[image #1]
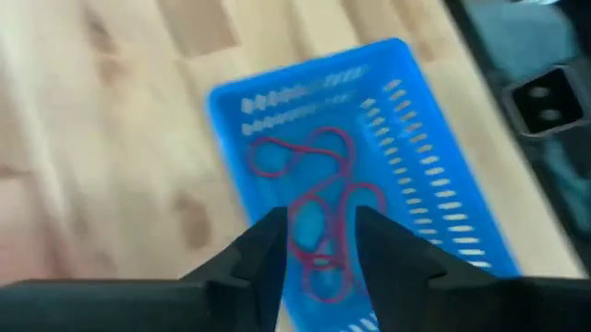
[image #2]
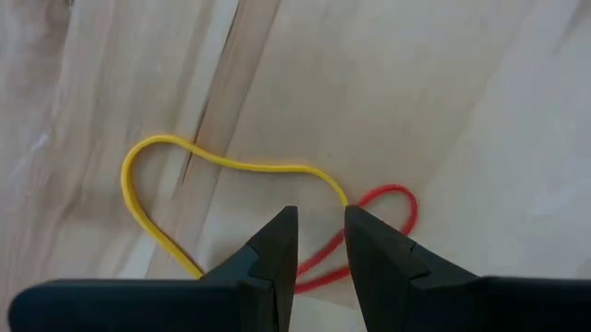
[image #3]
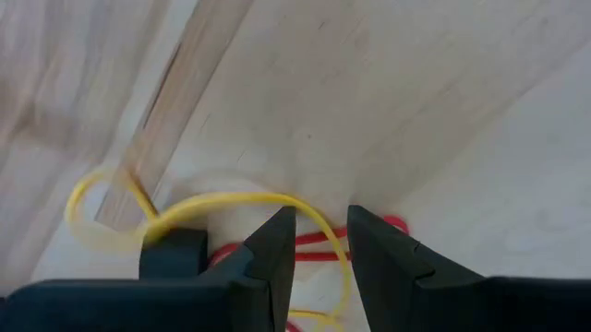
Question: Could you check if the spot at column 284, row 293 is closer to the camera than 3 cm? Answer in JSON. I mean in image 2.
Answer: {"estimate": false}

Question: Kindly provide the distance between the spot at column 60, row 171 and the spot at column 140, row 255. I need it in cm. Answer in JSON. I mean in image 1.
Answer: {"estimate_cm": 6.4}

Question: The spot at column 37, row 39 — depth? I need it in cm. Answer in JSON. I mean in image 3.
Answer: {"estimate_cm": 8.6}

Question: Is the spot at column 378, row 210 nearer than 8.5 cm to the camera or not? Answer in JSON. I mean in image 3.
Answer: {"estimate": false}

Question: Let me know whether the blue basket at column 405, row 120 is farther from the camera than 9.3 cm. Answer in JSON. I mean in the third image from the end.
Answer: {"estimate": true}

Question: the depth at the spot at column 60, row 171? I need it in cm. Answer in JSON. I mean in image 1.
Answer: {"estimate_cm": 16.2}

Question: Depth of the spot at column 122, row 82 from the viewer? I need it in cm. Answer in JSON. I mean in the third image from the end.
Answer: {"estimate_cm": 17.9}

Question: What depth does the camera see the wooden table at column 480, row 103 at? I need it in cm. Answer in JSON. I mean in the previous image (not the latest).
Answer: {"estimate_cm": 11.2}

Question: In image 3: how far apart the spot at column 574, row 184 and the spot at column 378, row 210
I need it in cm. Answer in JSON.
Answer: {"estimate_cm": 7.0}

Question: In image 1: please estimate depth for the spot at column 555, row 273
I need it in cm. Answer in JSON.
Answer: {"estimate_cm": 22.7}

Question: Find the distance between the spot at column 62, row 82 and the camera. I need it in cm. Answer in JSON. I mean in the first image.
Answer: {"estimate_cm": 17.1}

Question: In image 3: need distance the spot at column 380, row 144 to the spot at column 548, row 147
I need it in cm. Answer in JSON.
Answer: {"estimate_cm": 5.7}

